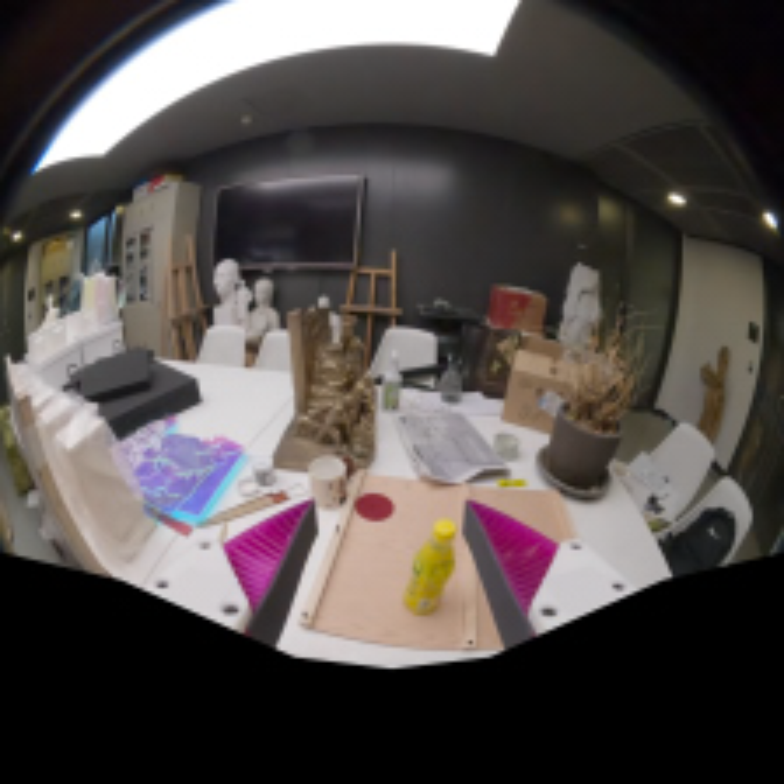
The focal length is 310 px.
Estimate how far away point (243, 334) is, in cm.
189.9
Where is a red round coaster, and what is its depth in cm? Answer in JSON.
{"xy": [376, 509], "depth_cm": 68.2}
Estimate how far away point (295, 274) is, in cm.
256.5
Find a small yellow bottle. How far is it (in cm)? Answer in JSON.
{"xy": [435, 565], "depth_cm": 37.7}
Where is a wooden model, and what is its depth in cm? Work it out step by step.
Pixel: (334, 390)
Opposite edges: (295, 388), (372, 388)
Size in pixels = 372 - 295 = 77 px
Actual size ≈ 23.2 cm
Distance = focal length · actual size / size in pixels = 310 · 23.2 / 77 = 93.4 cm
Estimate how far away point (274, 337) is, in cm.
174.7
